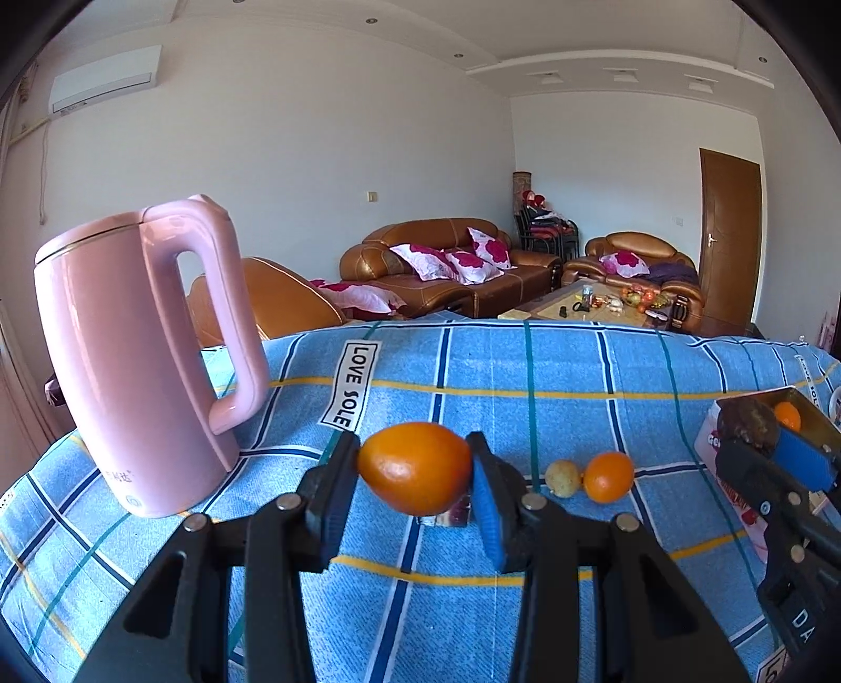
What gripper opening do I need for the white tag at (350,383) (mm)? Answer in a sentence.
To grasp the white tag at (350,383), the gripper must open about 36 millimetres.

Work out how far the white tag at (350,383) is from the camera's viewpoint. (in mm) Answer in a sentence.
Looking through the camera, the white tag at (350,383) is about 284 millimetres away.

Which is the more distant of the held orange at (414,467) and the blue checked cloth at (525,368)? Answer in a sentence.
Measured from the camera, the farther of the held orange at (414,467) and the blue checked cloth at (525,368) is the blue checked cloth.

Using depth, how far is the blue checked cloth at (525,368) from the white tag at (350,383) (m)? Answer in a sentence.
The direct distance between the blue checked cloth at (525,368) and the white tag at (350,383) works out to 0.157 metres.

